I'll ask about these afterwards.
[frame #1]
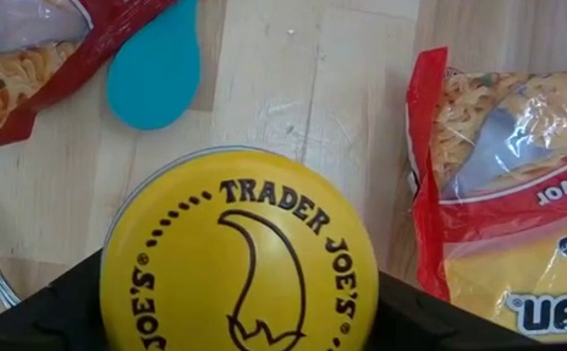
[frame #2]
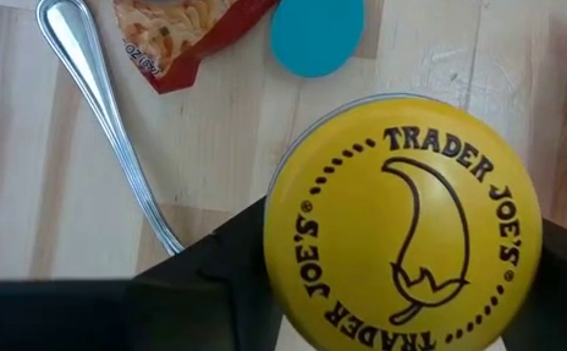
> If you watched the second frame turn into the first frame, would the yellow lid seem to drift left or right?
Left
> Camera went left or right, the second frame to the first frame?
Right
